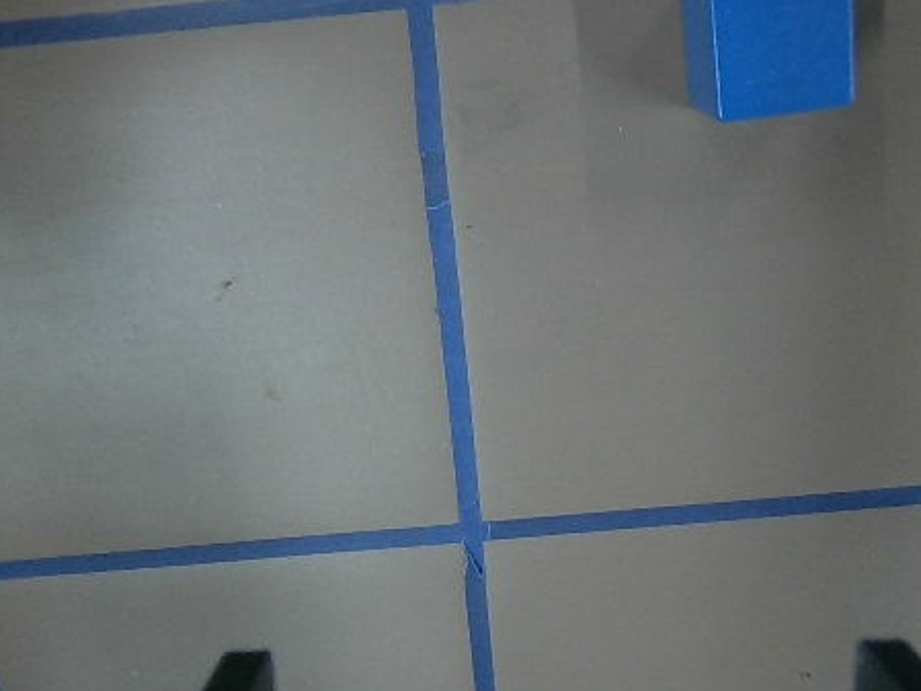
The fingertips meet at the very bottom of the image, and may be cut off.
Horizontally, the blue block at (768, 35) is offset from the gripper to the right.
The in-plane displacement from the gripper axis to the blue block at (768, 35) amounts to 3.3in right and 5.4in up.
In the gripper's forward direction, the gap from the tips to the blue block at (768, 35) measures 7.4in.
